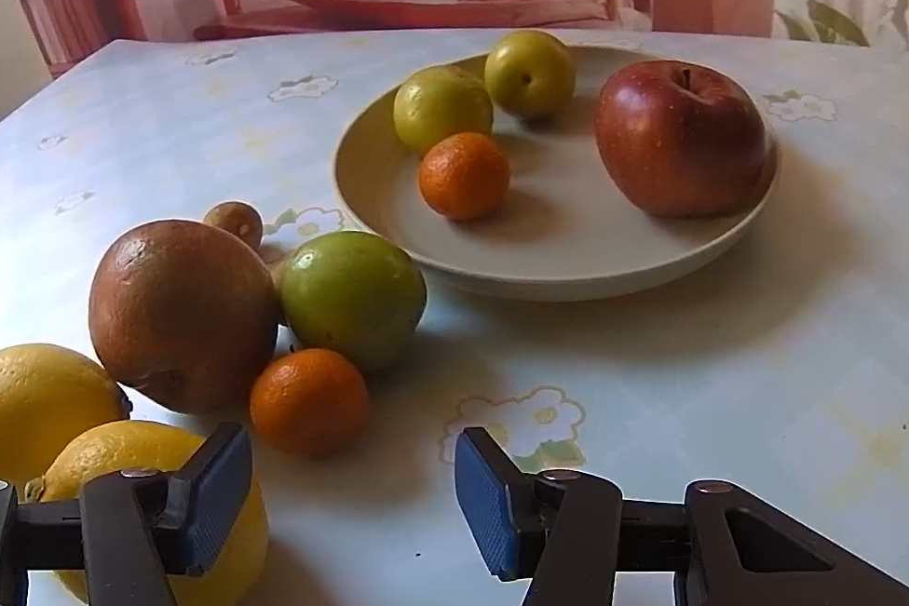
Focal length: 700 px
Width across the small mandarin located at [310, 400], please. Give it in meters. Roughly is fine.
Close to 0.04 m.

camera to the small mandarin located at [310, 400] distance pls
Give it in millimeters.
Around 200 mm.

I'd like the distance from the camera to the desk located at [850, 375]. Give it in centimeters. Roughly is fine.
Close to 19 cm.

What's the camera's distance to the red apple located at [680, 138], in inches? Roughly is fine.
Close to 9 in.

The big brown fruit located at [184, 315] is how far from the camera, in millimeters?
About 208 mm from the camera.

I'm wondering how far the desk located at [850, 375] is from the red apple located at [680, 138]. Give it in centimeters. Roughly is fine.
Around 10 cm.

